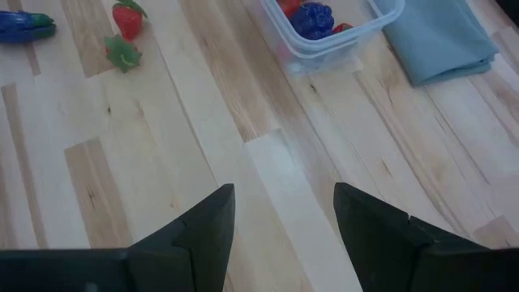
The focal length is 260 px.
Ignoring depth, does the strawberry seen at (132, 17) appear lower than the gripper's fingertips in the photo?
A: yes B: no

B

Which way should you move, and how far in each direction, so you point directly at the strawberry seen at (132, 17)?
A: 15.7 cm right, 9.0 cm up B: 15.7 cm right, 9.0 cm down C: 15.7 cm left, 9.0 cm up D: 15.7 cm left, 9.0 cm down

C

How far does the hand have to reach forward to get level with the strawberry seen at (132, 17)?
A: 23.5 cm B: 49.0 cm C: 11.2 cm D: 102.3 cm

A

